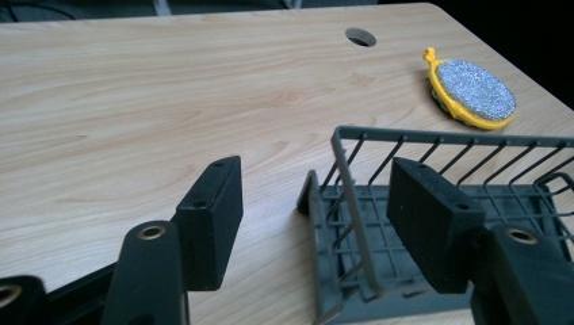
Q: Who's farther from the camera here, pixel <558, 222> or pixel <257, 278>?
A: pixel <558, 222>
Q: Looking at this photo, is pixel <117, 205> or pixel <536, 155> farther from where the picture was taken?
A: pixel <536, 155>
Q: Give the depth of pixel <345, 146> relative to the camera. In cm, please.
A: 30.7cm
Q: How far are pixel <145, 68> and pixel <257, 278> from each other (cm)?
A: 24.8cm
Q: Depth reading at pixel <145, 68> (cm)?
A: 31.4cm
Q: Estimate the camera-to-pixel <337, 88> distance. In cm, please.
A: 35.9cm
